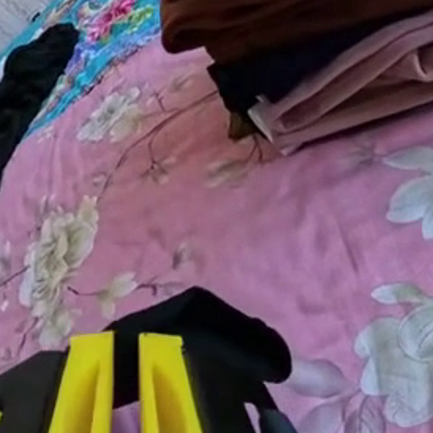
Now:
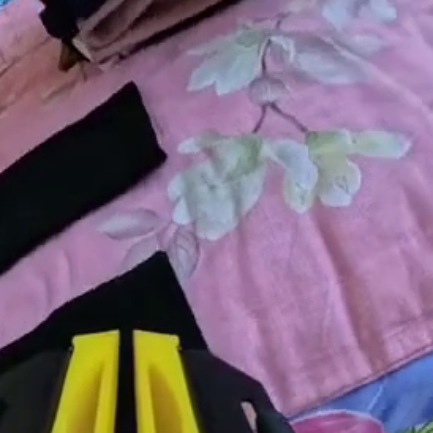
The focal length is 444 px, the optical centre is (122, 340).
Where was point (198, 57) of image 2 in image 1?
[399, 173]
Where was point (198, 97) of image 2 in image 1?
[399, 231]
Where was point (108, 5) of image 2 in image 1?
[301, 91]
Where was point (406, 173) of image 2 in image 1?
out of view
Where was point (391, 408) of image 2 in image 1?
out of view
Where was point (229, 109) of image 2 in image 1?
out of view
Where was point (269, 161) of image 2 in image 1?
out of view
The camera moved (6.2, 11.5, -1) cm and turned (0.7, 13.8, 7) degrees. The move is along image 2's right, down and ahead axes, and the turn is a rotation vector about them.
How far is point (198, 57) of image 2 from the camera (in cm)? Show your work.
In image 1: (399, 173)
Lens distortion: too large to triangulate
Depth ≈ 37.9 cm
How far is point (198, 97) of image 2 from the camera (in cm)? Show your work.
In image 1: (399, 231)
Lens distortion: too large to triangulate
Depth ≈ 36.2 cm
